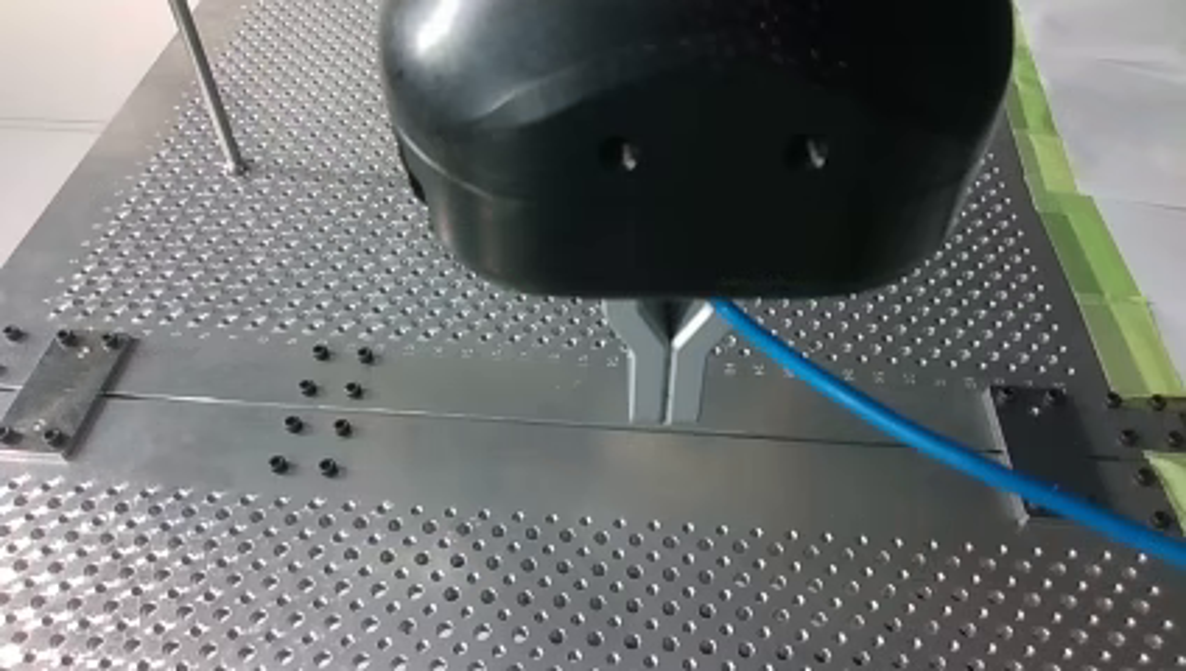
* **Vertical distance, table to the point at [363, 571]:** 0 mm
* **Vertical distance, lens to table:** 440 mm
